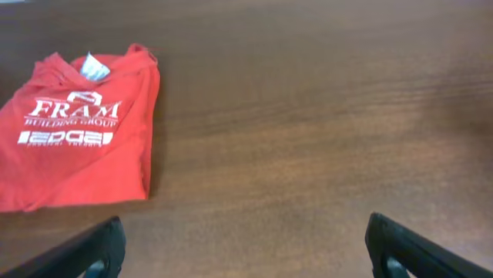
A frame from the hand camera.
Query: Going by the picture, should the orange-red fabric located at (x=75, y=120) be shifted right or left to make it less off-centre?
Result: right
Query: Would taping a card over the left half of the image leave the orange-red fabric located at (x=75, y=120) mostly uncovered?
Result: no
